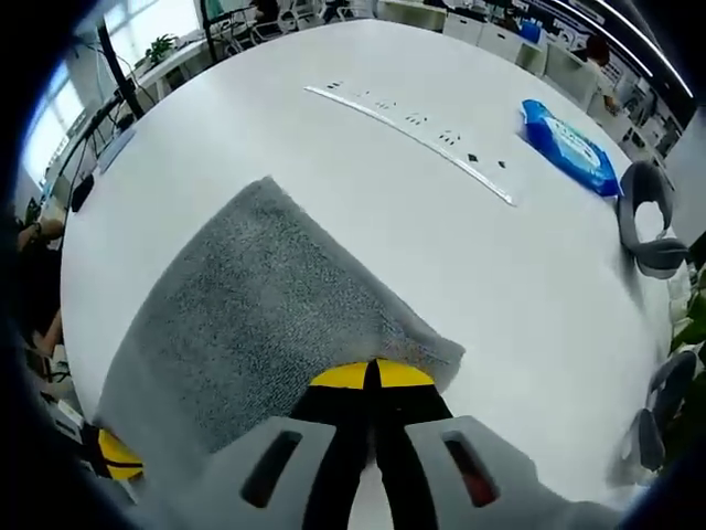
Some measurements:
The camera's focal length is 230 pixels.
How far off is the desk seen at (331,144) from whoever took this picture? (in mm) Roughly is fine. It's 194mm away.
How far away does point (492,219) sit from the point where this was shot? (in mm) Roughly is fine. Roughly 165mm from the viewpoint.
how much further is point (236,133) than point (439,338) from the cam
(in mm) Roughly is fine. Depth difference is 85mm.
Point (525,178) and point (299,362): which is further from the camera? My answer is point (525,178).
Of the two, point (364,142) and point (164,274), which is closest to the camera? Going with point (164,274).
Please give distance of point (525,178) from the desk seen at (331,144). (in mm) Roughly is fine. 196mm or so.
